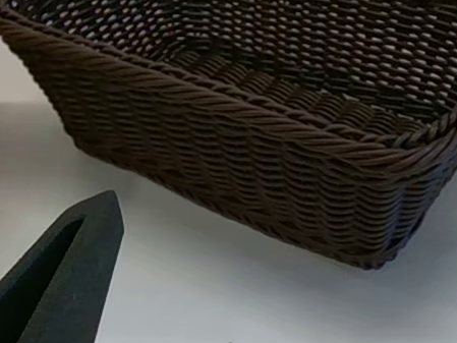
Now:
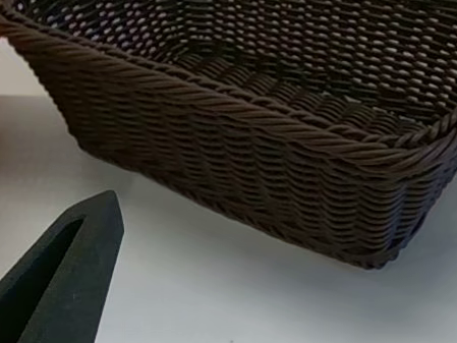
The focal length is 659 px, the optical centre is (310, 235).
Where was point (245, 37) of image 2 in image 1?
[243, 34]
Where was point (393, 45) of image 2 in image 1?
[391, 42]
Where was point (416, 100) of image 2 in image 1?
[415, 98]
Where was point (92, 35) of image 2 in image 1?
[87, 32]
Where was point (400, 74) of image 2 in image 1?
[399, 72]
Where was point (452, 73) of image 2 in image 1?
[451, 71]
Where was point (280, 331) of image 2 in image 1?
[278, 332]
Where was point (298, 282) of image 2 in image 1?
[296, 283]
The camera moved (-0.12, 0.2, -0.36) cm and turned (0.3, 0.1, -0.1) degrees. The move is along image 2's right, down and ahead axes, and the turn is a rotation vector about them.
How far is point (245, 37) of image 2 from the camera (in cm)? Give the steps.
Same point in image 1: (243, 34)
Lens distortion: small
With the camera's turn undone = (243, 34) rotated by (-0.3, -0.1, 0.1) degrees = (242, 38)
Disparity in x = 242 - 245 = -3 px, too small to triangulate
Depth ≈ 48.8 cm
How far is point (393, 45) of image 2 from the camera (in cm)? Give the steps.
Same point in image 1: (391, 42)
Lens distortion: small
With the camera's turn undone = (391, 42) rotated by (-0.3, -0.1, 0.1) degrees = (390, 46)
Disparity in x = 390 - 393 = -3 px, too small to triangulate
Depth ≈ 43.6 cm
